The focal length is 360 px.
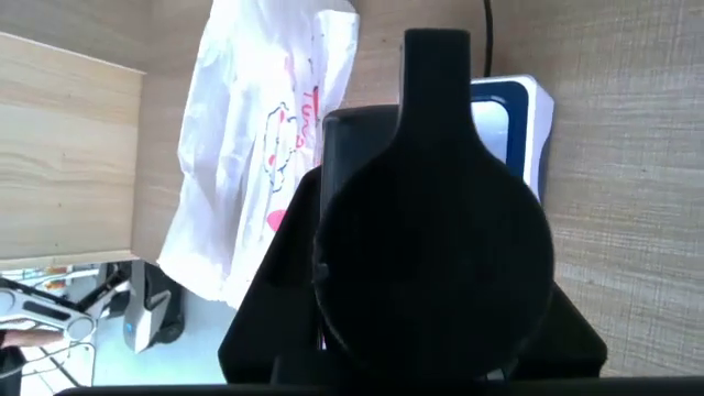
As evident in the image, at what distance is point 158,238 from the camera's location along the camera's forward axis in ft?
2.01

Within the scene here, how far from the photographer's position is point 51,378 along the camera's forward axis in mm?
2585

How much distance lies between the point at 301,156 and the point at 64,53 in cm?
49.4

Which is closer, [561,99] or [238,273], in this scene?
[561,99]

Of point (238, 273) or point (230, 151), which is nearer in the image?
point (238, 273)

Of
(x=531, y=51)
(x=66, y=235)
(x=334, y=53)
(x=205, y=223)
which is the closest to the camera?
(x=531, y=51)

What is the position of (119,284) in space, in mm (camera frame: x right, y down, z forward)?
(-1129, 439, 1742)

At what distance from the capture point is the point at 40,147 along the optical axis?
1.820 ft

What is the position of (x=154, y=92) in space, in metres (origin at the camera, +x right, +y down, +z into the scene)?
(-0.355, -0.184, 0.649)

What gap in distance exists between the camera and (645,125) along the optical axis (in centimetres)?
24.5

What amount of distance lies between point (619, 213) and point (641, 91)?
3.39 inches

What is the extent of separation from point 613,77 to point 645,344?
18.6 cm

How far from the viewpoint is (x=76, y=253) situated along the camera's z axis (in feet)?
2.00

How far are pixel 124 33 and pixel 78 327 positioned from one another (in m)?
1.55

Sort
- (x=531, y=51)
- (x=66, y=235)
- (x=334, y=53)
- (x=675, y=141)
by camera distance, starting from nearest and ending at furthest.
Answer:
(x=675, y=141)
(x=531, y=51)
(x=334, y=53)
(x=66, y=235)

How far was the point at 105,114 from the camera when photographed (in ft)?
2.02

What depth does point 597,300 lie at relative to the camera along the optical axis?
0.25 metres

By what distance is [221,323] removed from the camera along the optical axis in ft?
5.39

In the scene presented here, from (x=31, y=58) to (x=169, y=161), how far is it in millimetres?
234

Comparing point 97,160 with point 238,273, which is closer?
point 238,273

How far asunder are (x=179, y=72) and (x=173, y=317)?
1523 mm

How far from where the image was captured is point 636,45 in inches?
9.92

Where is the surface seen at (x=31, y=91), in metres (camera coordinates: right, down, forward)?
(-0.479, -0.154, 0.537)
